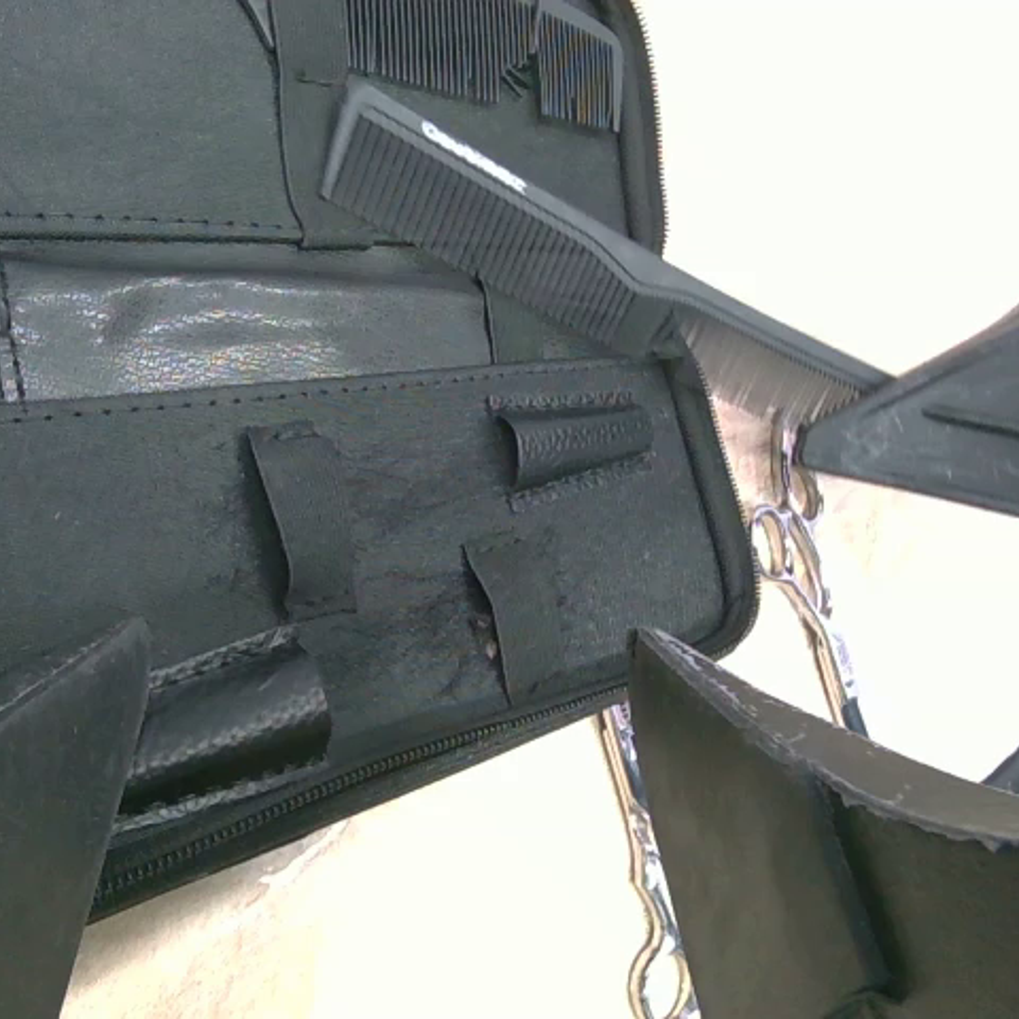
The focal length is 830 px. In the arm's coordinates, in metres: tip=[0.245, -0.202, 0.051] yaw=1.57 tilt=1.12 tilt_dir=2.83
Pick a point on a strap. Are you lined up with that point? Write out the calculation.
Strap: at (296, 461)
Where the gripper would land if lowered straight down: (321, 655)
Gap right in the picture ≈ -0.007 m
Gap up in the picture ≈ 0.040 m
Picture right, in the arm's axes = (cos(yaw), sin(yaw)) = (cos(1.57), sin(1.57)) = (0.001, 1.000)
Picture up, in the arm's axes = (-sin(yaw), cos(yaw)) = (-1.000, 0.001)
Move = gap right * picture right + gap up * picture up = -0.007 * (0.001, 1.000) + 0.040 * (-1.000, 0.001) = (-0.040, -0.007) m
Target = tip + move = (0.245, -0.202) + (-0.040, -0.007) = (0.205, -0.209) m
Distance to move = sqrt((-0.040)^2 + (-0.007)^2) = 0.041 m
Lined up (within 0.02 m)? 0.041 >= 0.02, so no
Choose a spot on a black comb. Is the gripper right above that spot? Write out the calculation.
Black comb: at (408, 179)
Where the gripper would land if lowered straight down: (321, 655)
Gap right in the picture ≈ 0.020 m
Gap up in the picture ≈ 0.114 m
Picture right, in the arm's axes = (cos(yaw), sin(yaw)) = (cos(1.57), sin(1.57)) = (0.001, 1.000)
Picture up, in the arm's axes = (-sin(yaw), cos(yaw)) = (-1.000, 0.001)
Move = gap right * picture right + gap up * picture up = 0.020 * (0.001, 1.000) + 0.114 * (-1.000, 0.001) = (-0.114, 0.020) m
Target = tip + move = (0.245, -0.202) + (-0.114, 0.020) = (0.131, -0.182) m
Distance to move = sqrt((-0.114)^2 + 0.020^2) = 0.116 m
Lined up (within 0.02 m)? 0.116 >= 0.02, so no
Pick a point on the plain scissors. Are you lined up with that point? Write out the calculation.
Plain scissors: at (786, 521)
Where the gripper would land if lowered straight down: (321, 655)
Gap right in the picture ≈ 0.188 m
Gap up in the picture ≈ 0.049 m
Picture right, in the arm's axes = (cos(yaw), sin(yaw)) = (cos(1.57), sin(1.57)) = (0.001, 1.000)
Picture up, in the arm's axes = (-sin(yaw), cos(yaw)) = (-1.000, 0.001)
Move = gap right * picture right + gap up * picture up = 0.188 * (0.001, 1.000) + 0.049 * (-1.000, 0.001) = (-0.049, 0.188) m
Target = tip + move = (0.245, -0.202) + (-0.049, 0.188) = (0.196, -0.014) m
Distance to move = sqrt((-0.049)^2 + 0.188^2) = 0.194 m
Lined up (within 0.02 m)? 0.194 >= 0.02, so no
